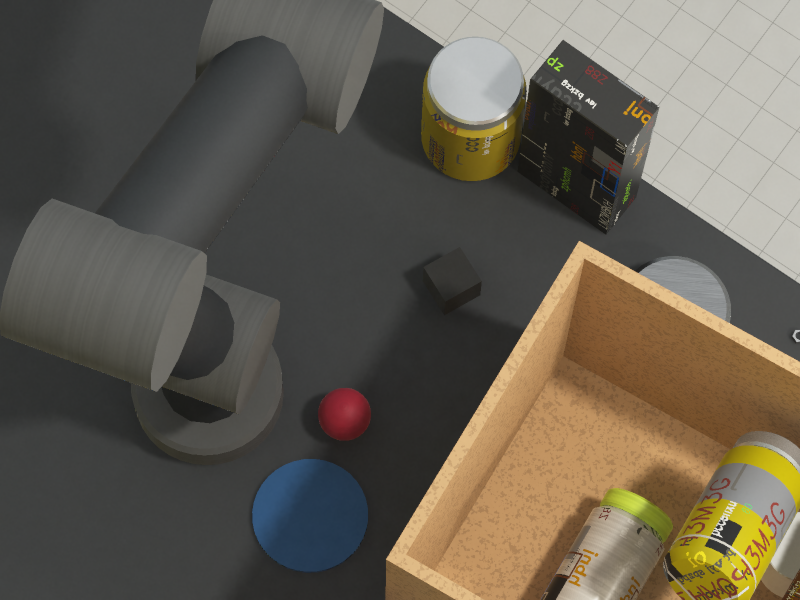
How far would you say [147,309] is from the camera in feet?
4.76

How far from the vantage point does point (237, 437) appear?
1.91 m

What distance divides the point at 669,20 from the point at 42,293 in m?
1.71

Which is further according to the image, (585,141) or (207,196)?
(585,141)

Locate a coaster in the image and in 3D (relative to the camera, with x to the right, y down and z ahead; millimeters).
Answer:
(310, 515), at (-67, 161, 1927)

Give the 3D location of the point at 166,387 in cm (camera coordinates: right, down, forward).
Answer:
(-16.4, 6.2, 181.4)

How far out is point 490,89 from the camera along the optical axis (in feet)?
6.31

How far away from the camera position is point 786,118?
118.71 inches

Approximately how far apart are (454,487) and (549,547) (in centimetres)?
19.0

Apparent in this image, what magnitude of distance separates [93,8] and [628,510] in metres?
0.60

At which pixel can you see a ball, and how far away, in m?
(344, 414), 1.916 m

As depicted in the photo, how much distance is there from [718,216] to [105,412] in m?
1.19

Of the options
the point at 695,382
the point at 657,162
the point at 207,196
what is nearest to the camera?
the point at 207,196

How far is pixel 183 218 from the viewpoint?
4.930 ft

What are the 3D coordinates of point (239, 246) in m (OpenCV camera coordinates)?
(-0.125, -0.042, 2.001)

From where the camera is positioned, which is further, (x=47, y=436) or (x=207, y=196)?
(x=47, y=436)

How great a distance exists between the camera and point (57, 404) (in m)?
1.96

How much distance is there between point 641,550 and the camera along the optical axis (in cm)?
186.5

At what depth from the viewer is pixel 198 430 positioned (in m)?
1.92
